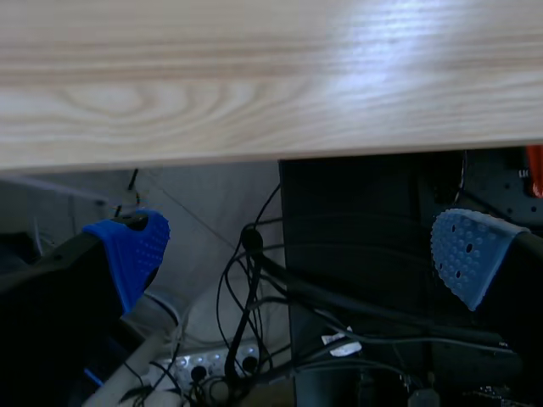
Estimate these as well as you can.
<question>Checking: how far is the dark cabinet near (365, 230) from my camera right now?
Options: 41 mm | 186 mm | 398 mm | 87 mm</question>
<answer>398 mm</answer>
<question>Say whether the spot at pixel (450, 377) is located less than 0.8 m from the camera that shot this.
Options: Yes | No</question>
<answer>Yes</answer>
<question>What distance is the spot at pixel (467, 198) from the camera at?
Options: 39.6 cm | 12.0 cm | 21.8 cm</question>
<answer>39.6 cm</answer>
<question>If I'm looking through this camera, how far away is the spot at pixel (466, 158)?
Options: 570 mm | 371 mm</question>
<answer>371 mm</answer>
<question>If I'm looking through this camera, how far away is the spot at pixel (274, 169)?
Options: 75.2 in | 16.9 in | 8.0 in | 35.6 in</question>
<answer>35.6 in</answer>
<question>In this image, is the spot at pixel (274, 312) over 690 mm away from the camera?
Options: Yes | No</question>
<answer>Yes</answer>
